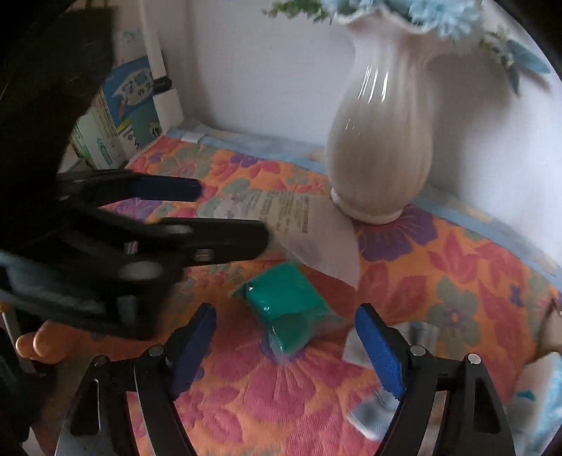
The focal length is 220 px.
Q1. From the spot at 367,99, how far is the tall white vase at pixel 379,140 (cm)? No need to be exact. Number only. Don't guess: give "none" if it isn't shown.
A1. 3

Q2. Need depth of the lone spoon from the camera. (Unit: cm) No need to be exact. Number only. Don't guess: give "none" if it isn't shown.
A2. none

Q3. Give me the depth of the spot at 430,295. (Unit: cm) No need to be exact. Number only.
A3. 13

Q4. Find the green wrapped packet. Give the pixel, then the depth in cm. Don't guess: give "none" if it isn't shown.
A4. 288,309, 11 cm

